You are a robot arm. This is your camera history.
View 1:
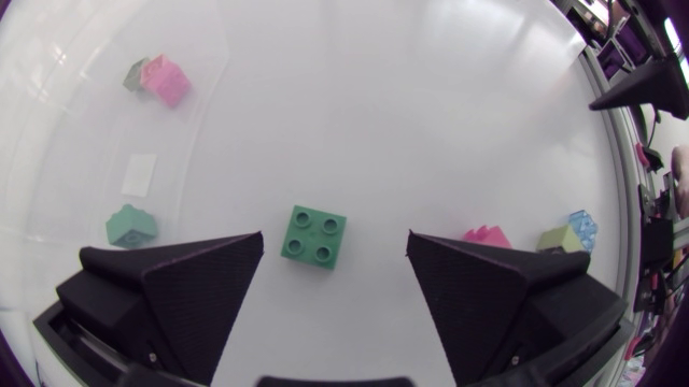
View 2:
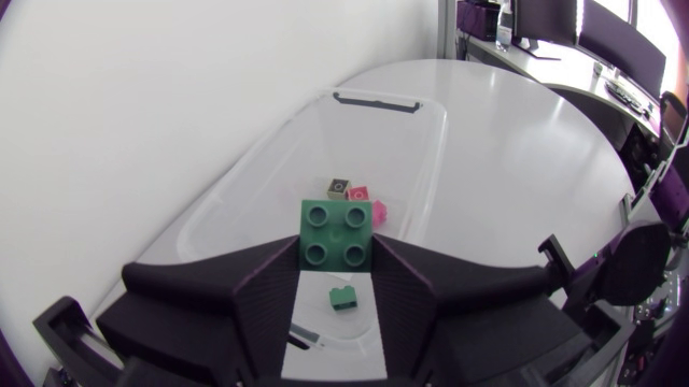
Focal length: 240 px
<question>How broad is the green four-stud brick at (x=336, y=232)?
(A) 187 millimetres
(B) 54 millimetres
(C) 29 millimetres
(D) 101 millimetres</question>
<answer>(C) 29 millimetres</answer>
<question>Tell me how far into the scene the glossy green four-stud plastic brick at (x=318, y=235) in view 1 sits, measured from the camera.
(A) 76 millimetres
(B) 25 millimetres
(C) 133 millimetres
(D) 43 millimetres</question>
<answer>(C) 133 millimetres</answer>
